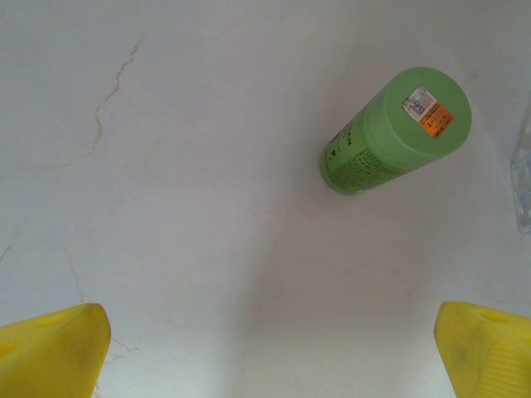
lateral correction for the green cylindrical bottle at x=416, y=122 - Right.
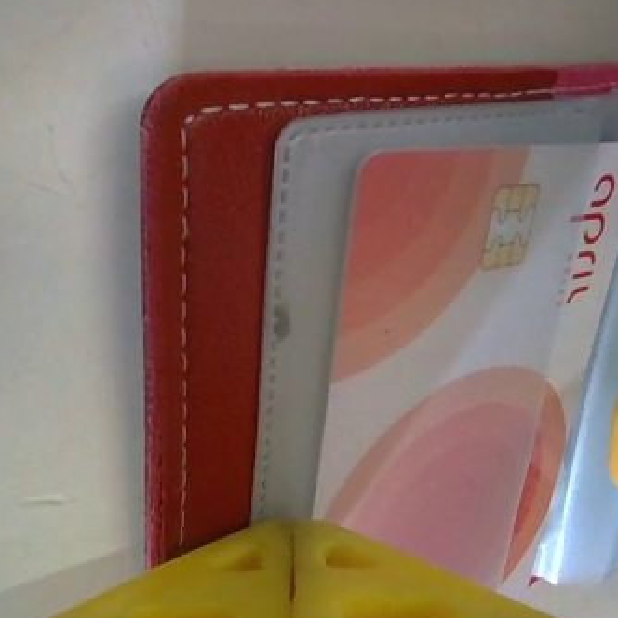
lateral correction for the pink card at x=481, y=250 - Right.
